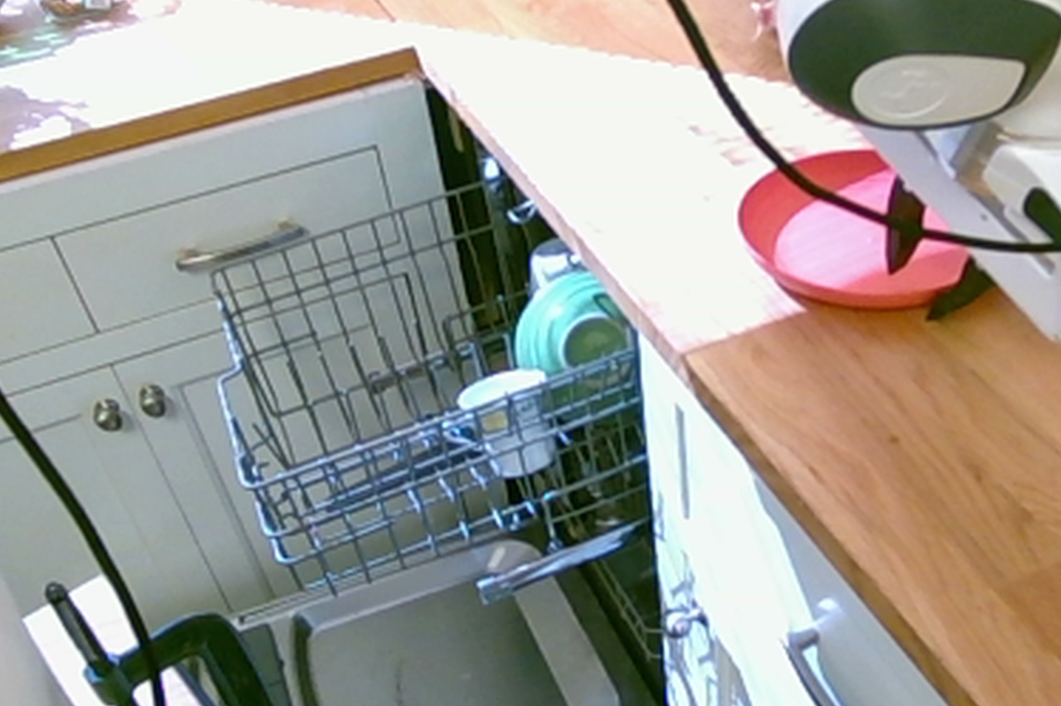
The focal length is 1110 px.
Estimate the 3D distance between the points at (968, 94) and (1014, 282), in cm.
17.3
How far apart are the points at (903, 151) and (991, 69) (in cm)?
18.9
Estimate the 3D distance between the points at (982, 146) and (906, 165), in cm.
10.9
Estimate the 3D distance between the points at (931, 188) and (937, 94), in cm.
17.3
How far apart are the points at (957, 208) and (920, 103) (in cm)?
16.4
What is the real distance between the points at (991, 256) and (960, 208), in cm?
3.2
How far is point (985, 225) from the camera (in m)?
0.608
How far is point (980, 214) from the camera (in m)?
0.607
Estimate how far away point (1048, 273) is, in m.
0.581
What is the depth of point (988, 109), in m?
0.478
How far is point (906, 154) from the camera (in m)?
0.640
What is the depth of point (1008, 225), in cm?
59.1
